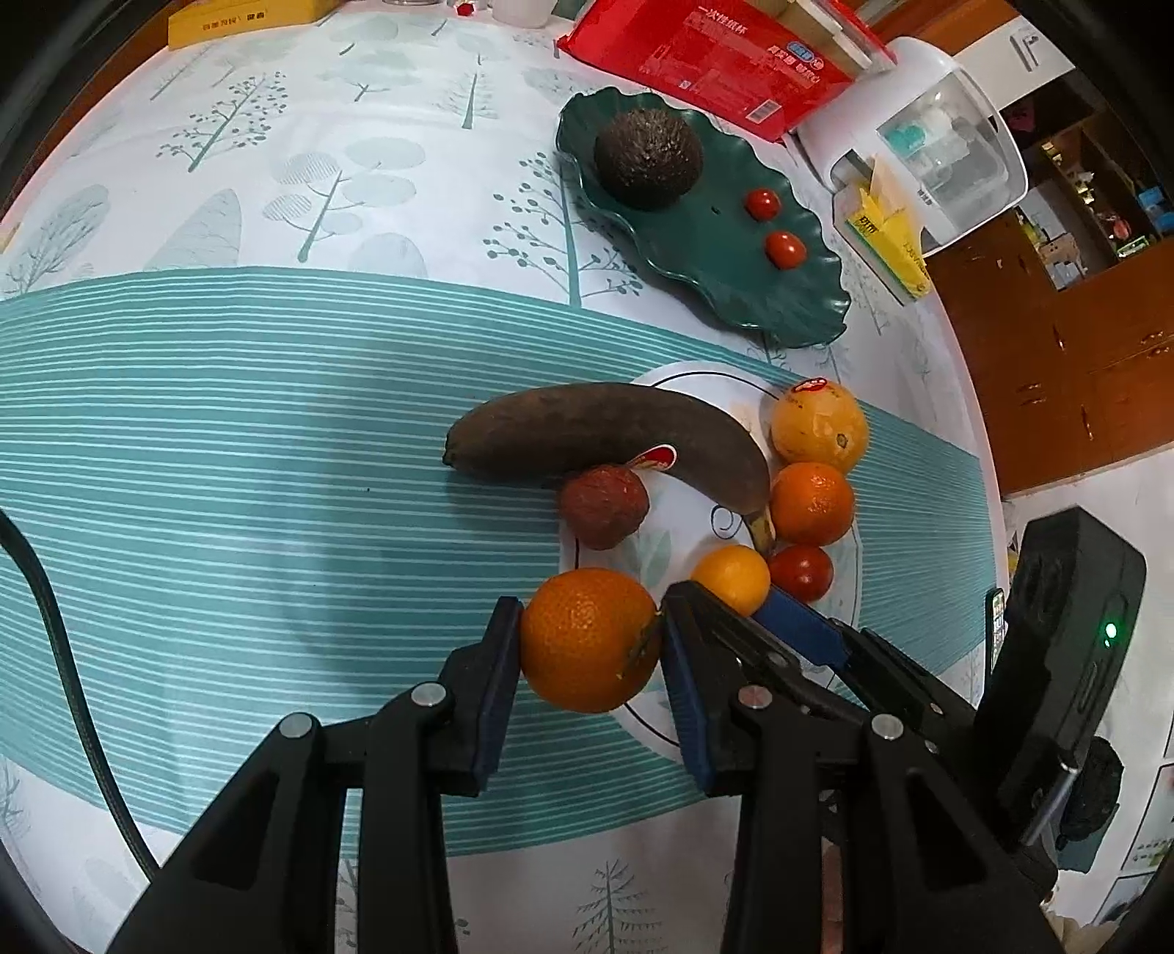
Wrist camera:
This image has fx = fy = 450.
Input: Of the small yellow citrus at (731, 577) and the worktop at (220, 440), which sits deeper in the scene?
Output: The small yellow citrus is the more distant one.
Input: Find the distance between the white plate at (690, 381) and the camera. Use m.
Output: Looks like 0.215 meters.
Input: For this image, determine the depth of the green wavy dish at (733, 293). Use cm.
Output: Around 24.0 centimeters.
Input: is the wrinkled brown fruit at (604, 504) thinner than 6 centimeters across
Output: yes
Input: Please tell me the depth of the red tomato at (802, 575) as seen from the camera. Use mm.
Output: Roughly 184 millimeters from the viewpoint.
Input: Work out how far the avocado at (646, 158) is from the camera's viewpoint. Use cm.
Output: About 18.4 centimeters.
